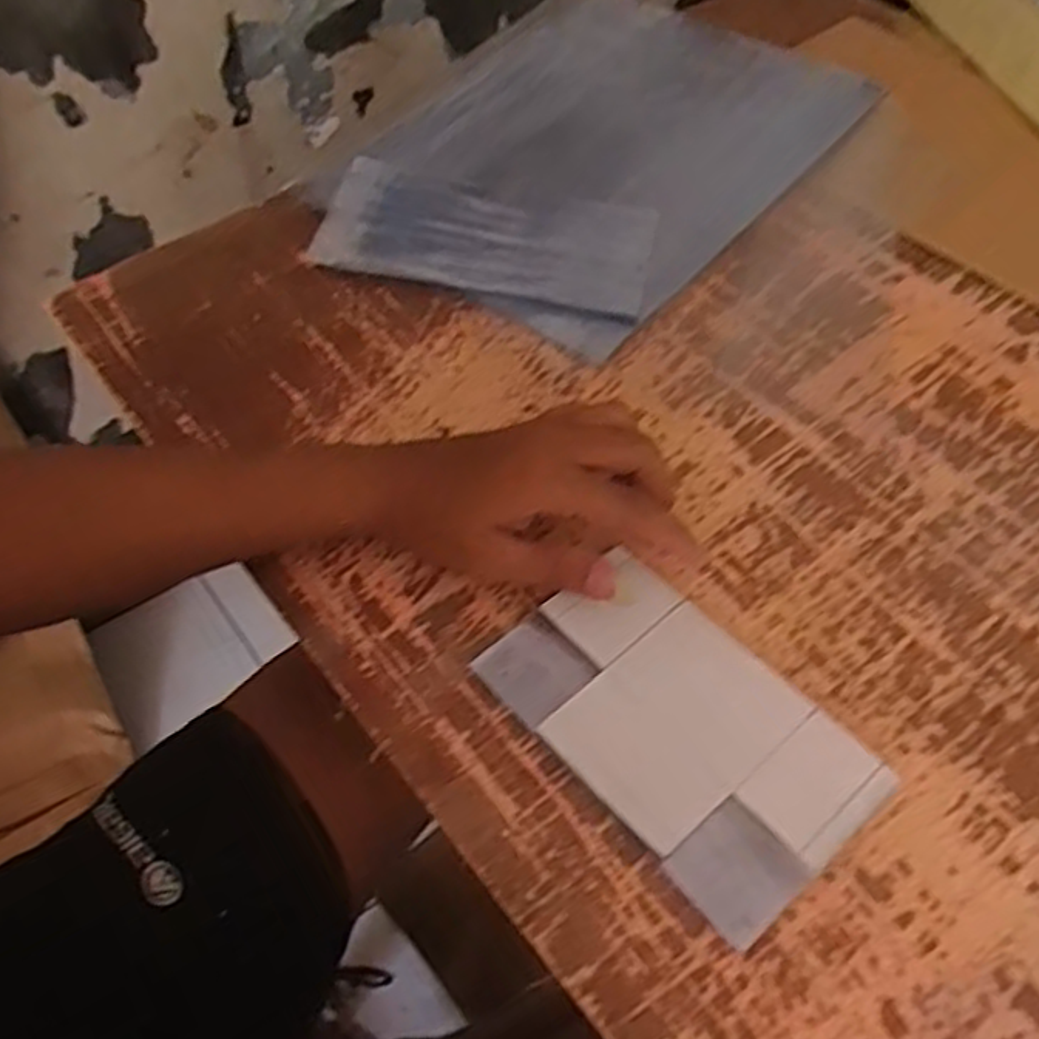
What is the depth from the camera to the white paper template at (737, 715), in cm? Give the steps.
Opposite edges: (539, 609), (837, 853)
True span parallel to the image plane ≈ 18.0 cm
Span in pixels = √((837 - 539)² + (853 - 609)²) = 385 px
Focal length ≈ 940 px
Distance from the camera = focal length · true span / span in pixels = 940 · 18.0 / 385 = 43.9 cm
